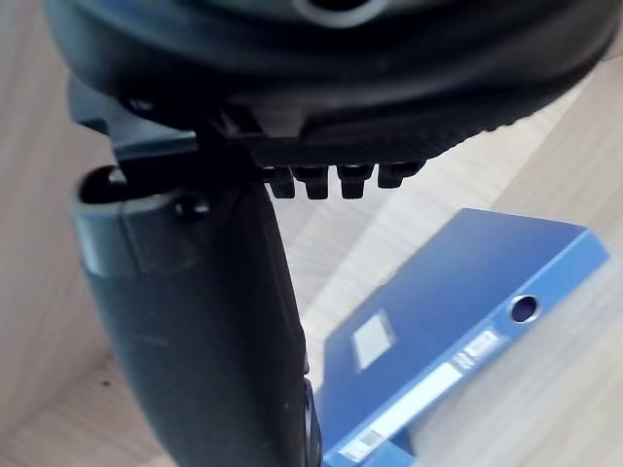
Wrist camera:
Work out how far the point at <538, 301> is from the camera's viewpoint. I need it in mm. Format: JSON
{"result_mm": 233}

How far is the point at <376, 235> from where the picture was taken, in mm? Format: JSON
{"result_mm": 437}

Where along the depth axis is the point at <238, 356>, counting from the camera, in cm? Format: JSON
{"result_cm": 5.7}

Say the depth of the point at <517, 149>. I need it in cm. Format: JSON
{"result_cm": 41.6}

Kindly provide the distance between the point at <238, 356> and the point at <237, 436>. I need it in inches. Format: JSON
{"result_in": 0.8}

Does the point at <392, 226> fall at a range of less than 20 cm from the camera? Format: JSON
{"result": false}

